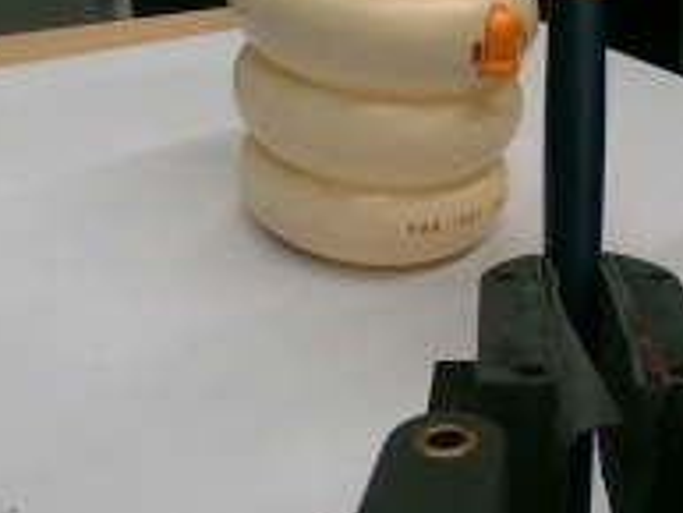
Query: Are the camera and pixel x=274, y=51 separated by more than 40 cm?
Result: no
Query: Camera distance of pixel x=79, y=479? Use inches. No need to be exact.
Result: Pixel x=79, y=479 sits about 8 in away.
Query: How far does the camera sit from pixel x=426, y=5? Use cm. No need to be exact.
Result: 23 cm, roughly.
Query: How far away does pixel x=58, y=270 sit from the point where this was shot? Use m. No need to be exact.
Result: I'd say 0.28 m.
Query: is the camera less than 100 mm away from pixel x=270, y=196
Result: no
